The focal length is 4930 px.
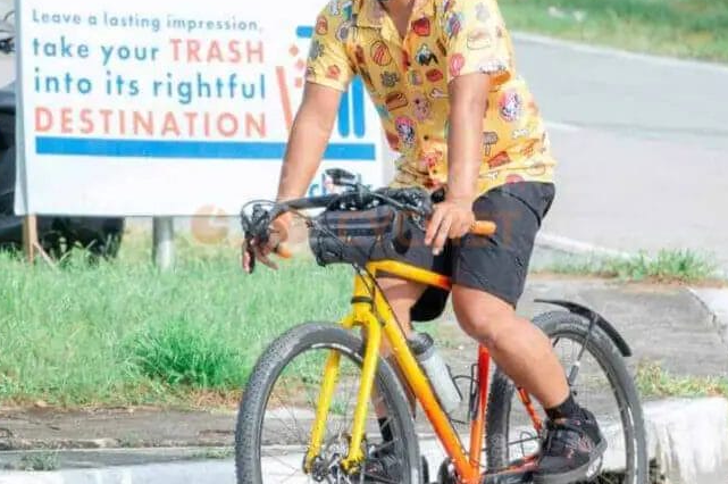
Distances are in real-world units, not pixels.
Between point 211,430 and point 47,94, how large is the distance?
4.93 m

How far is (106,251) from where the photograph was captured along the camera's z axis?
20.8 m

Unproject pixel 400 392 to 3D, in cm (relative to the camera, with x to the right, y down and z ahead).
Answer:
(9, 35, 1157)

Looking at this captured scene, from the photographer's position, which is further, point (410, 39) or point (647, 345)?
point (647, 345)

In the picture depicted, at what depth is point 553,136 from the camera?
104 ft

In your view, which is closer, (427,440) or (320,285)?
(427,440)

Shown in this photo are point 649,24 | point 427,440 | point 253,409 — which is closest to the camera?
point 253,409

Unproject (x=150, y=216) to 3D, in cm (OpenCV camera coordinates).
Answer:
(-86, -10, 1987)

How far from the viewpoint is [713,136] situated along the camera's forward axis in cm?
3161

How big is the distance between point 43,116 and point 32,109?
7cm

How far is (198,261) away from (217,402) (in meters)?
4.97

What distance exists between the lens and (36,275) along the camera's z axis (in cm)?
1773

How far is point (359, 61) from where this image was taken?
11810mm

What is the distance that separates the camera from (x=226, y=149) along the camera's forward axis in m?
19.7

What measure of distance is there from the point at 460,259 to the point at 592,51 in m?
29.1

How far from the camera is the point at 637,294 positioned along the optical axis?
2025cm

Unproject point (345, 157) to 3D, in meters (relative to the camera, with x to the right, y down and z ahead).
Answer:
(-0.07, -0.34, 19.70)

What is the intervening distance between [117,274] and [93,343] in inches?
111

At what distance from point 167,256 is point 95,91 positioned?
3.17 ft

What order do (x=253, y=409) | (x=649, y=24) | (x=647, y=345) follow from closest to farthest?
(x=253, y=409)
(x=647, y=345)
(x=649, y=24)

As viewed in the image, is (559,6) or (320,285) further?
(559,6)

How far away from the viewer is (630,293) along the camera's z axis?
66.7 ft

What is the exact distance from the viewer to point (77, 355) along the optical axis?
15.6 m
